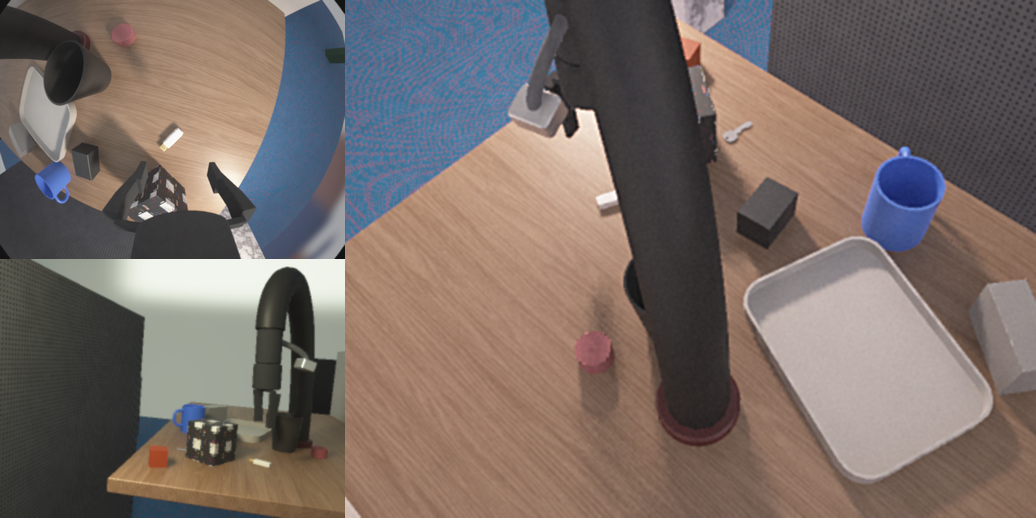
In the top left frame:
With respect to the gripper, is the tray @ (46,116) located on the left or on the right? Left, as far as I can tell.
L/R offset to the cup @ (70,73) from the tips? It comes to 18.6 centimeters left.
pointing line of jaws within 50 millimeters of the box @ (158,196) Nope.
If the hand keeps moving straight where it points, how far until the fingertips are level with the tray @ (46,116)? Looks like 9.6 centimeters.
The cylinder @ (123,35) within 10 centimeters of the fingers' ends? Nope.
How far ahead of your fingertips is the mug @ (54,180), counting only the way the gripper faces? About 3.3 centimeters.
